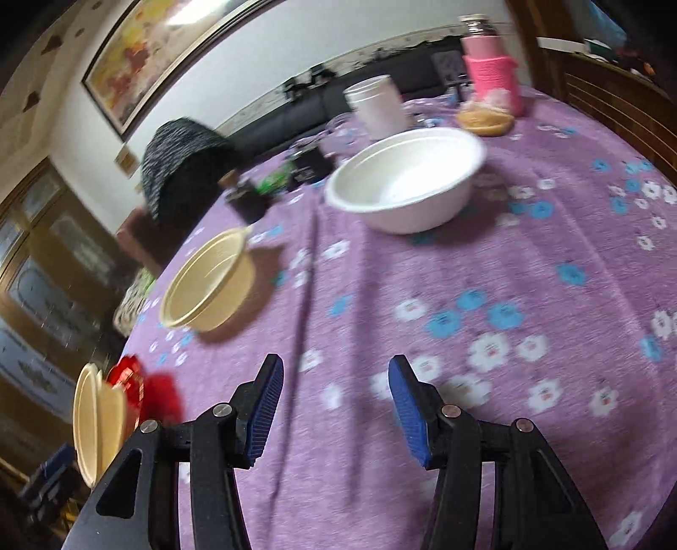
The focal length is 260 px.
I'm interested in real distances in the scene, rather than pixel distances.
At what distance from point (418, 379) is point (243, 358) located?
154 millimetres

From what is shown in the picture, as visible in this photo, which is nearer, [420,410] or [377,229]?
[420,410]

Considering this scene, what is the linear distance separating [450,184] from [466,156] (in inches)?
2.49

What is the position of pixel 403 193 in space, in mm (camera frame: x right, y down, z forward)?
(74, -106, 257)

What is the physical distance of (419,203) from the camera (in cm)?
16.7

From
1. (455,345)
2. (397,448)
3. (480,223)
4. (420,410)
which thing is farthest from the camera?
(480,223)

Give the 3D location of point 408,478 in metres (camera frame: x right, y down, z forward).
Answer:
(0.039, 0.098, 0.108)

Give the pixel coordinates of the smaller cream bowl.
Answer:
(212, 284)

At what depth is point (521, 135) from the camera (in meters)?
0.227

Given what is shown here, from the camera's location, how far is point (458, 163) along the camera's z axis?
20.2 centimetres

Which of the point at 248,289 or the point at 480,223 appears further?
the point at 248,289

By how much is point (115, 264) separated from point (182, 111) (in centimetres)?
213.2

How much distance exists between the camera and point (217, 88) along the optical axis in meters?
1.230

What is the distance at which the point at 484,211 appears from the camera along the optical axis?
0.632ft

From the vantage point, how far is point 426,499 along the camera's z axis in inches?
3.76

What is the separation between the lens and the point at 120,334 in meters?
2.042

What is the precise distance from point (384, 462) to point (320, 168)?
392mm

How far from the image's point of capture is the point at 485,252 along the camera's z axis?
6.71 inches

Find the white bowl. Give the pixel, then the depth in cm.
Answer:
(406,182), 25.7 cm
